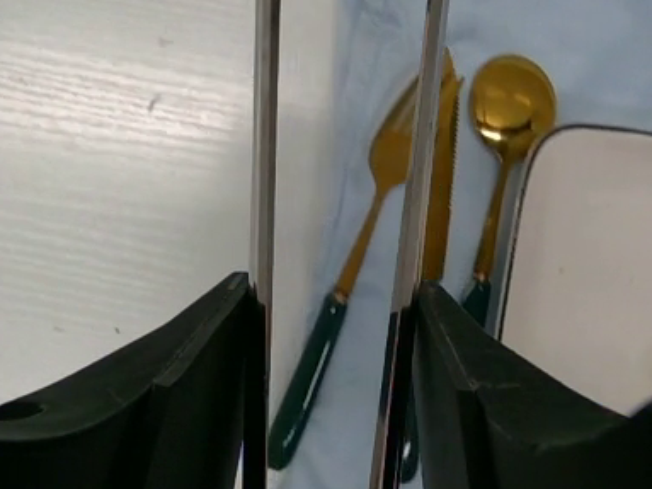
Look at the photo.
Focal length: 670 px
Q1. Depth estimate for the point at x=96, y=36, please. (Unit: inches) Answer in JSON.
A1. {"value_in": 10.8}

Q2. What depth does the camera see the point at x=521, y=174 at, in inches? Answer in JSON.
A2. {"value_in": 10.7}

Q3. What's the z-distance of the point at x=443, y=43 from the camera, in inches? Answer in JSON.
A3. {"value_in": 11.1}

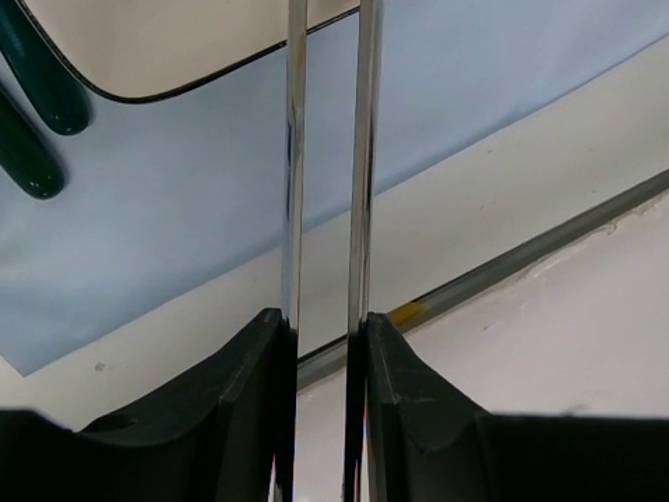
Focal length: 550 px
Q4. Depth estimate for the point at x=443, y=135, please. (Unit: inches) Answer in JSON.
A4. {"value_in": 9.6}

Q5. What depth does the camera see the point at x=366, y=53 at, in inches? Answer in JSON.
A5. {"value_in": 8.0}

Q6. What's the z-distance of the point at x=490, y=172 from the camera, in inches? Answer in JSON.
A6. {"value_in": 10.6}

